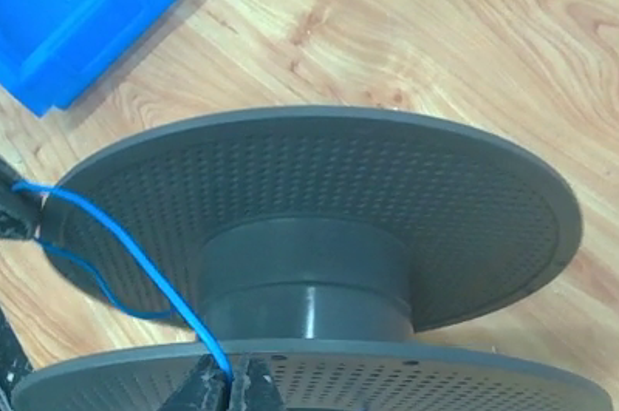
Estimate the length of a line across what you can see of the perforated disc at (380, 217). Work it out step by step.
Actual span ≈ 15.8 cm
Opposite edges: (66, 178), (579, 242)
Span in the image = √((579 − 66)² + (242 − 178)²) = 517 px
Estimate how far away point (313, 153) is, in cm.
17.7
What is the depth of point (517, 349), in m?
0.313
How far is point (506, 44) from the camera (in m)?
0.370
